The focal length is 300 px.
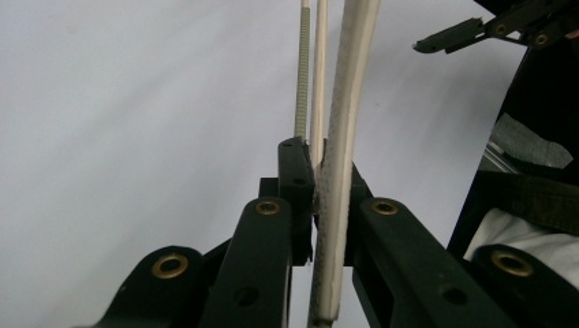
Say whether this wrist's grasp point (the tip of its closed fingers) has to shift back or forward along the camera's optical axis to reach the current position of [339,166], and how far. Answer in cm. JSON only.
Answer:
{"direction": "back", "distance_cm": 3.8}

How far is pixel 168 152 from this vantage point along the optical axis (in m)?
0.216

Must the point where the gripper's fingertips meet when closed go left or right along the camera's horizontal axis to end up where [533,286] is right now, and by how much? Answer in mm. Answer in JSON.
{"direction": "right", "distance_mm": 40}

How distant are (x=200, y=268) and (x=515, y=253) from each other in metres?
0.066

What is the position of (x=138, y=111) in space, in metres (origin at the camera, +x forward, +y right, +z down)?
(0.221, -0.113, -0.040)

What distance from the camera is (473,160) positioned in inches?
11.95

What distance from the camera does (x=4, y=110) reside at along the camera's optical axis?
7.70 inches

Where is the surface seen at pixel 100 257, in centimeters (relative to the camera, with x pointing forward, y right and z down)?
(17.9, -11.5, 5.7)

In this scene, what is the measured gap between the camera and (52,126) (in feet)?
0.655

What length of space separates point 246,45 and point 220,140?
0.334 feet

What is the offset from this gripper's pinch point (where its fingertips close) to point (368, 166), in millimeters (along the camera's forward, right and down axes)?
(155, 65, 6)

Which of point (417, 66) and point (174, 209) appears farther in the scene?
point (417, 66)

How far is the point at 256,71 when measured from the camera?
26.6 cm

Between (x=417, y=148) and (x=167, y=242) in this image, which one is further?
(x=417, y=148)

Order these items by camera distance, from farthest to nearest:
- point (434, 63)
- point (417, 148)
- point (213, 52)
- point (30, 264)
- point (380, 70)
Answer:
point (434, 63), point (380, 70), point (417, 148), point (213, 52), point (30, 264)

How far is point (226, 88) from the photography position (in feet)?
0.822

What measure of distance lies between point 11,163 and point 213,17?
0.195 metres

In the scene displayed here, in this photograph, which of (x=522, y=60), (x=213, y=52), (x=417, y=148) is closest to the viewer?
(x=213, y=52)

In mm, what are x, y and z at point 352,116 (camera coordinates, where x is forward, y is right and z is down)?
(69, 15, -11)

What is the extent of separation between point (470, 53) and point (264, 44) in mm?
274

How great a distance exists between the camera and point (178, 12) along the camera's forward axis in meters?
0.267

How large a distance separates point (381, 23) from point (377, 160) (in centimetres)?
18.3

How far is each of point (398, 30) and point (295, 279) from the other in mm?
307

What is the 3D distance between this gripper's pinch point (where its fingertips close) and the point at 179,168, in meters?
0.135

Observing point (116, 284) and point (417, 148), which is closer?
point (116, 284)

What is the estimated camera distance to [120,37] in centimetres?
24.0

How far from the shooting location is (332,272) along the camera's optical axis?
0.221 ft
